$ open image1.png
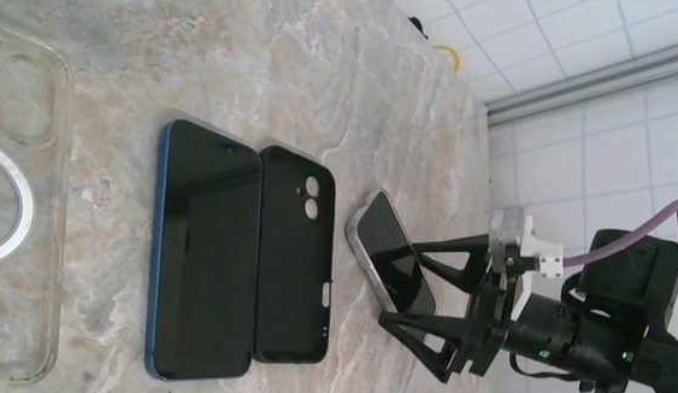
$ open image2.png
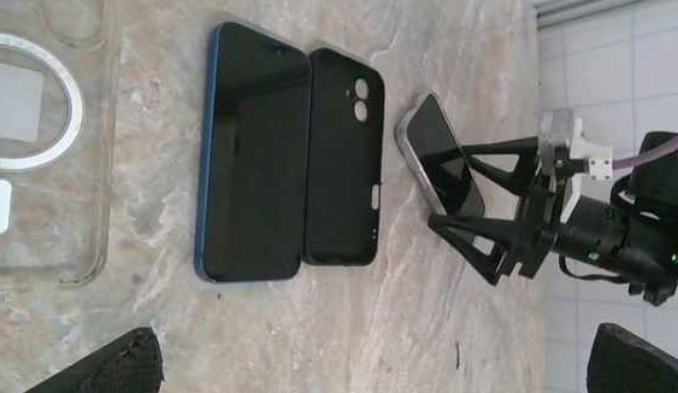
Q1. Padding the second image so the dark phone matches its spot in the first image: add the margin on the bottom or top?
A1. top

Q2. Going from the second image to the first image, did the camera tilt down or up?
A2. up

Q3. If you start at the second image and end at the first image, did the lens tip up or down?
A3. up

